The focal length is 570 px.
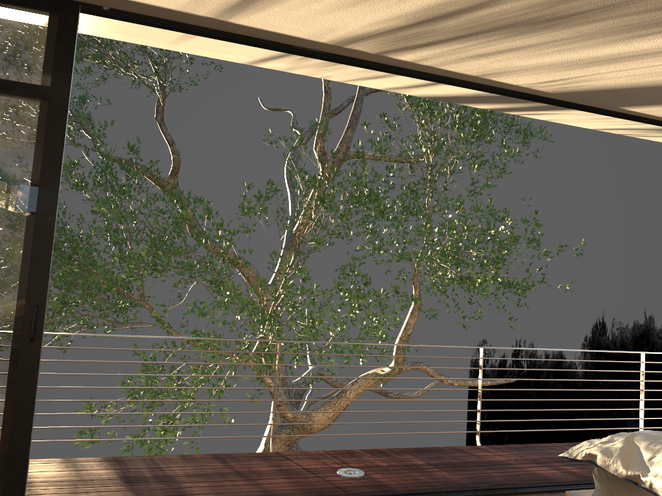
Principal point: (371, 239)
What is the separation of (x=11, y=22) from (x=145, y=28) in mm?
673

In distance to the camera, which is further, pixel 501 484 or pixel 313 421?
pixel 313 421

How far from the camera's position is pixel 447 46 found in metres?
2.84

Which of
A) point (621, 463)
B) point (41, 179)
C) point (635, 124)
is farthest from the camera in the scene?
point (635, 124)

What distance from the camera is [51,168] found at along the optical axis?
273 cm

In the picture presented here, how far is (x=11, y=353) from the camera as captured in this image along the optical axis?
263 centimetres

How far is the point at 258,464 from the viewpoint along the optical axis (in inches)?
145

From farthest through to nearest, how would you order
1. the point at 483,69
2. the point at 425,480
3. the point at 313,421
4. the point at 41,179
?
the point at 313,421 > the point at 425,480 > the point at 483,69 > the point at 41,179

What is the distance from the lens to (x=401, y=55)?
3118 mm

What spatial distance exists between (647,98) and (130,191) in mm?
7064

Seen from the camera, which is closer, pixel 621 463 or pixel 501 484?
pixel 621 463

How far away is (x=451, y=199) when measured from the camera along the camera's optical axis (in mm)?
7478

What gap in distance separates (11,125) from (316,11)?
1535 mm

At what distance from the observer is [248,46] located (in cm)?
331

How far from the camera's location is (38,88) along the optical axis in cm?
274

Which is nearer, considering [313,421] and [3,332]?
[3,332]

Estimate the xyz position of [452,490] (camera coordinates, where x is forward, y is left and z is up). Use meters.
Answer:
(3.40, -0.49, -1.49)

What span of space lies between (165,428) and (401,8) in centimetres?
651

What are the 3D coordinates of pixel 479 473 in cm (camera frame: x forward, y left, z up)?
(379, -72, -155)

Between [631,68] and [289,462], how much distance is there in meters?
3.10

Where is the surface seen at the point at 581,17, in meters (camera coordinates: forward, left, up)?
(2.25, -0.83, 0.88)

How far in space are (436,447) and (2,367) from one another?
2.96 meters

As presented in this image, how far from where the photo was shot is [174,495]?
3.06 meters
